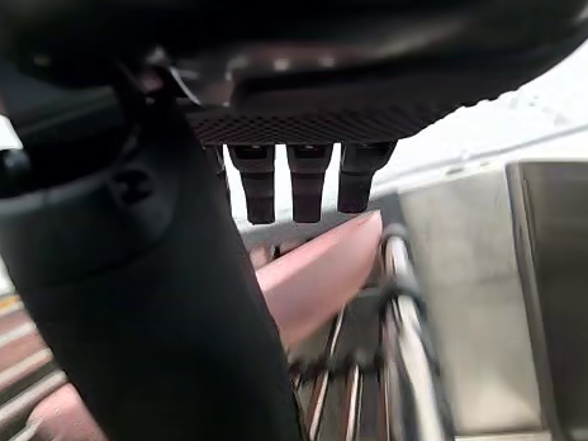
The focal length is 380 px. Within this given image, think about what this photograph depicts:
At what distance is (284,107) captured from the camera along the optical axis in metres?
0.062

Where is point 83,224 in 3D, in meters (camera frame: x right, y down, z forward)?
(-0.025, 0.001, 0.044)

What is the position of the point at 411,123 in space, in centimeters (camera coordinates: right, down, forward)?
(2.1, -1.7, 7.0)

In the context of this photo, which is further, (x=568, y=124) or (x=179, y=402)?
(x=568, y=124)

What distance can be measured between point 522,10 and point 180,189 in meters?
0.049

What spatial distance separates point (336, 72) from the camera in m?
0.054

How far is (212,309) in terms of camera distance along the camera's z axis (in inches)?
2.05

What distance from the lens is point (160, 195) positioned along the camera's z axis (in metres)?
0.047

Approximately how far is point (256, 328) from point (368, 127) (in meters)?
0.040

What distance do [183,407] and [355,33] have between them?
0.055m

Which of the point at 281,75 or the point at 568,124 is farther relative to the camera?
the point at 568,124

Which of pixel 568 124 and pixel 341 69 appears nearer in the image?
pixel 341 69

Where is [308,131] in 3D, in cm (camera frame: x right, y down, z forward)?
(0.3, -1.6, 7.2)

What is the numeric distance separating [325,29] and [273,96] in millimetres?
13

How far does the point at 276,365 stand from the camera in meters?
0.062

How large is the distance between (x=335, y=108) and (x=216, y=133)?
2.3cm

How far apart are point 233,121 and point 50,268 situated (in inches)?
1.42

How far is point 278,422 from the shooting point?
0.061 metres

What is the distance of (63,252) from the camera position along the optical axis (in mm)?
45

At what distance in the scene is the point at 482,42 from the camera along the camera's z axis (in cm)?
5.3

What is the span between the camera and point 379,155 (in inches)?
3.99
